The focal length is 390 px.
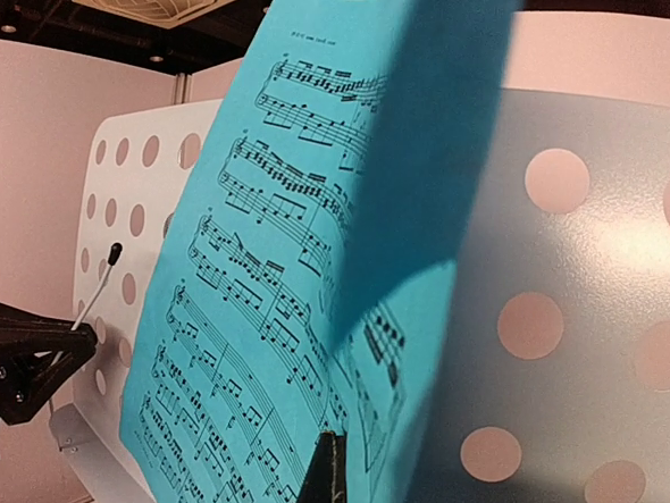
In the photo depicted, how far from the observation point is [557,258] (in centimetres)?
10.2

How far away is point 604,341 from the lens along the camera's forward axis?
0.09 meters

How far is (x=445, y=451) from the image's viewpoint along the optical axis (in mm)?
115

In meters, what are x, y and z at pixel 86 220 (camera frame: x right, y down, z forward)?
(-0.187, -0.023, 0.251)

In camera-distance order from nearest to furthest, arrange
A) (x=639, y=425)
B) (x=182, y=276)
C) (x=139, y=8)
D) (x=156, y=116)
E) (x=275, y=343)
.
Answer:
(x=639, y=425) → (x=275, y=343) → (x=182, y=276) → (x=156, y=116) → (x=139, y=8)

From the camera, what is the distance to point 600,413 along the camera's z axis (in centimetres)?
9.1

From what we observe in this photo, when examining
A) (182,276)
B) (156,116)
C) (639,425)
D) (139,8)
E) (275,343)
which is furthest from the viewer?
(139,8)

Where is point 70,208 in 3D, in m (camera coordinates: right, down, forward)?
(-0.516, -0.083, 0.634)

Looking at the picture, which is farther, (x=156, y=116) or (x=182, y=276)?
(x=156, y=116)

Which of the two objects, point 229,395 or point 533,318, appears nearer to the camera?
point 533,318

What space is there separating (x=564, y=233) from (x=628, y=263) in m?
0.02

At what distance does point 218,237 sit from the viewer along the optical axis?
175 mm

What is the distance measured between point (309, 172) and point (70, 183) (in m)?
0.70

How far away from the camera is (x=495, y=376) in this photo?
11.0 cm

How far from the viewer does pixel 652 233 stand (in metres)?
0.09

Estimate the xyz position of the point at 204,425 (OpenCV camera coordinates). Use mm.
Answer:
(-66, 88, 176)

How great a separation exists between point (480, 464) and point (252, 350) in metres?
0.10

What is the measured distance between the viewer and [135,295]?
8.48 inches

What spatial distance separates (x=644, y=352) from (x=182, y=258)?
199 mm

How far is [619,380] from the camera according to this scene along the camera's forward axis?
0.09 m

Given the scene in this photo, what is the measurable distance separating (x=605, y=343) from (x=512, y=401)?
0.03 meters

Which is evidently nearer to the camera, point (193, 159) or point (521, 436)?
point (521, 436)

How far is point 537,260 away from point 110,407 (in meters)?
0.28
